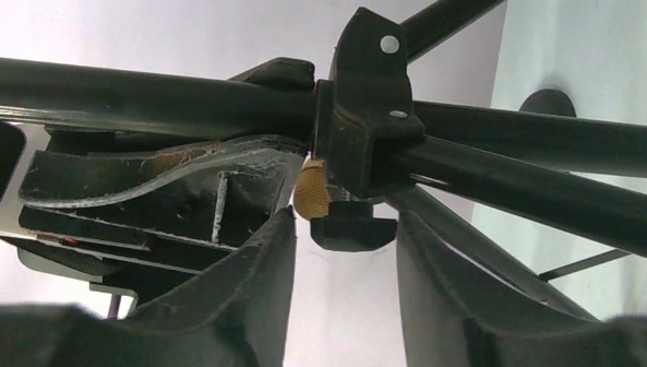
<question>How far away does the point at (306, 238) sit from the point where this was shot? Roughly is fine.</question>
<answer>76 cm</answer>
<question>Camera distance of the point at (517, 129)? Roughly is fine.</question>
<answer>15 cm</answer>
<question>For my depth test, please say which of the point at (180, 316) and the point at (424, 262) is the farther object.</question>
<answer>the point at (424, 262)</answer>
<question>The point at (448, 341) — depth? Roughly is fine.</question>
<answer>7 cm</answer>
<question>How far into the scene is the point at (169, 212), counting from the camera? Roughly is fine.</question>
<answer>20 cm</answer>
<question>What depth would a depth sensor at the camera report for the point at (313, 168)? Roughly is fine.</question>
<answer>15 cm</answer>
